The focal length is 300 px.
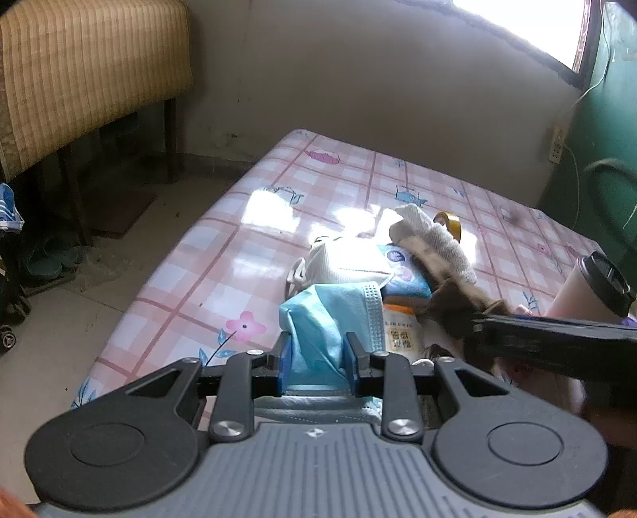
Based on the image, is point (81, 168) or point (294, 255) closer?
point (294, 255)

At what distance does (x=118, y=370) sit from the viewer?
167 millimetres

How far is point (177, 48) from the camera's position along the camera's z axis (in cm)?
68.9

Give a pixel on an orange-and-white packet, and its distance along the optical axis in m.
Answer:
(402, 330), 0.228 m

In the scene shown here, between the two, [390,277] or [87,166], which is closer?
[390,277]

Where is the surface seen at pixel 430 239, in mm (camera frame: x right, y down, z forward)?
(116, -33, 290)

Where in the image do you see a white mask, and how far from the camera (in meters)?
(346, 267), 0.236 meters

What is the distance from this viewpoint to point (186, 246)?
0.279 metres

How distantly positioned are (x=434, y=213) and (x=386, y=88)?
30.72 inches

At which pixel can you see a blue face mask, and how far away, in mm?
(319, 319), 154 mm

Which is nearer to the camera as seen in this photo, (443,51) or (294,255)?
(294,255)

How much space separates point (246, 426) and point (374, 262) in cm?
20.0

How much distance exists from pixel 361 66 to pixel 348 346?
110.6 cm

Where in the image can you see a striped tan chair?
[91, 75]

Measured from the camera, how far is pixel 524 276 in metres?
0.364

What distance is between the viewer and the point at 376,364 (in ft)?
0.348

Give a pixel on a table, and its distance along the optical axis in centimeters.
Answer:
(190, 270), 25.6 centimeters

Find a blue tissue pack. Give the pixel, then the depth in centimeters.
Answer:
[402,274], 25.4 centimeters

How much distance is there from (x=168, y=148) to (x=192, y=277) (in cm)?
107.1

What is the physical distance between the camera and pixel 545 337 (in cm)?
12.1

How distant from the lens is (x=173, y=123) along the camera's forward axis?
981 mm

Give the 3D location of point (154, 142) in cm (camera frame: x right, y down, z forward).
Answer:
(-72.4, -56.9, 107.8)

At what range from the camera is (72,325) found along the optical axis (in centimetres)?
60.0
